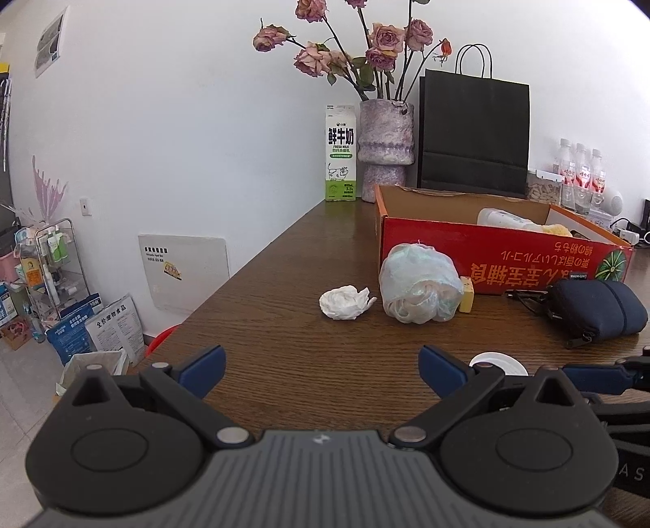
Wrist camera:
Estimate the white tissue wad seen at (344,303)'s real width, not how big it looks in the image. Use inches. Just the number.
1.1

Using depth, how far is the black paper bag seen at (475,122) from the red cardboard box seen at (502,259), in inches? Just the number.
18.4

How far back from the lens is the white tissue wad seen at (344,303), in inches? Just the number.
9.4

